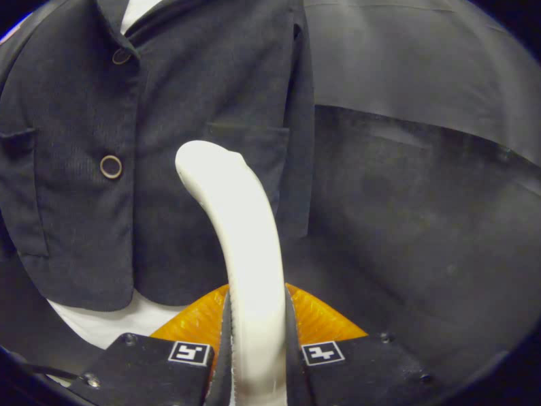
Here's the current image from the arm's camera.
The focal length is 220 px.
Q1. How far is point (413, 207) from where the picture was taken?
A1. Approximately 32.7 cm.

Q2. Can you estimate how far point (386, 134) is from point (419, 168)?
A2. Approximately 8.9 cm.

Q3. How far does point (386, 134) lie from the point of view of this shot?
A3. Approximately 32.6 cm.

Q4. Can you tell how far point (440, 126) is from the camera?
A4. Approximately 24.8 cm.

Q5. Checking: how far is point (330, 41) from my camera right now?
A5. Approximately 32.7 cm.

